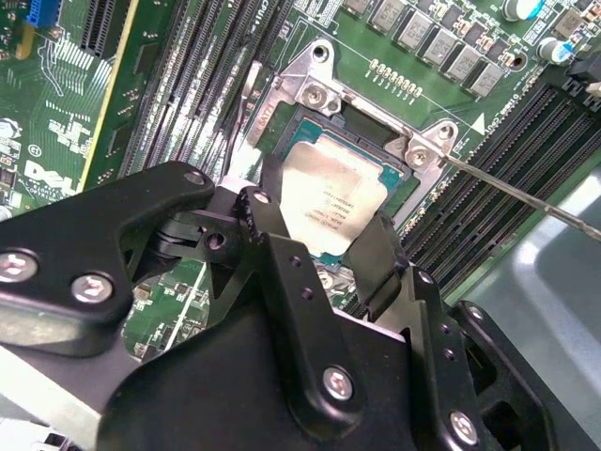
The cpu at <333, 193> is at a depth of 14.9 cm.
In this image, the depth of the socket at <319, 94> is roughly 13.3 cm.
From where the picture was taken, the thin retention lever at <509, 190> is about 11.0 cm away.
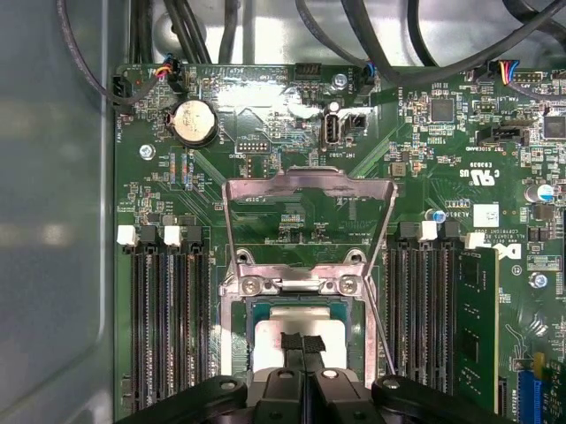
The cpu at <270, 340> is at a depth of 16.4 cm.
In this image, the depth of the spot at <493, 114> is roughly 17.7 cm.
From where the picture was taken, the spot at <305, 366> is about 12.5 cm away.
